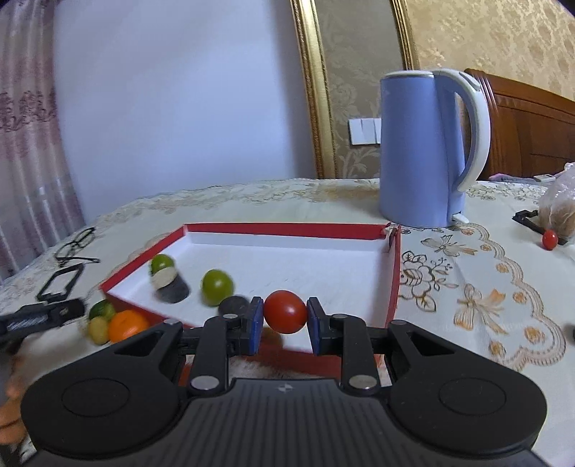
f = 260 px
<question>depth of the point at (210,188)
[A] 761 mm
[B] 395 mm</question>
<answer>A</answer>
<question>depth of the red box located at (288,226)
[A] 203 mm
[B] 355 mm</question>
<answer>B</answer>
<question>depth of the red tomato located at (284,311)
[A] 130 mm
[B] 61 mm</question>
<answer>A</answer>
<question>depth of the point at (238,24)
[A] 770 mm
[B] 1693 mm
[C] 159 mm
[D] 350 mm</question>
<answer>A</answer>
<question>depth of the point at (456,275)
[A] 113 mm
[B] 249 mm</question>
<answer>B</answer>
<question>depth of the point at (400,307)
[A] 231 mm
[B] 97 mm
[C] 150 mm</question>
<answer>A</answer>
